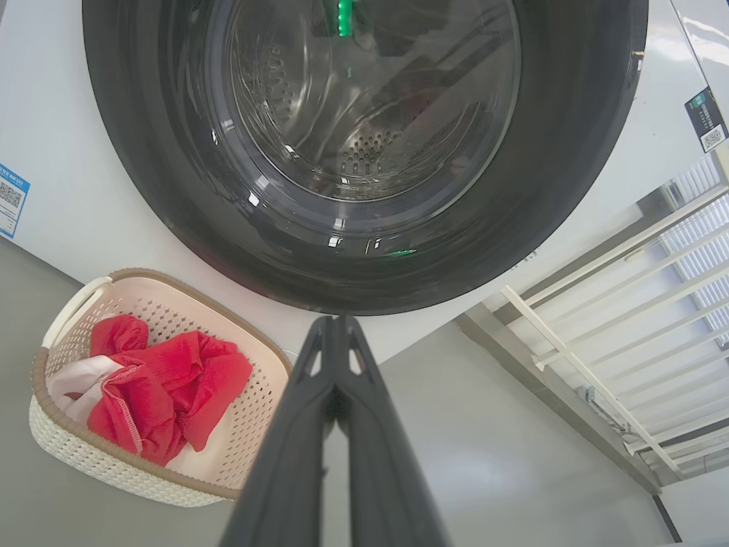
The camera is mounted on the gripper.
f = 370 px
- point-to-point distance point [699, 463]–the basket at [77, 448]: 2.696 metres.
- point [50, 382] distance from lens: 0.330 metres.
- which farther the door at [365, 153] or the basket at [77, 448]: The door.
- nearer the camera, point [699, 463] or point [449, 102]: Point [449, 102].
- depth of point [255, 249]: 0.421 metres.
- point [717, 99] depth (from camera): 0.360 metres.
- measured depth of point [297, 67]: 0.385 metres.
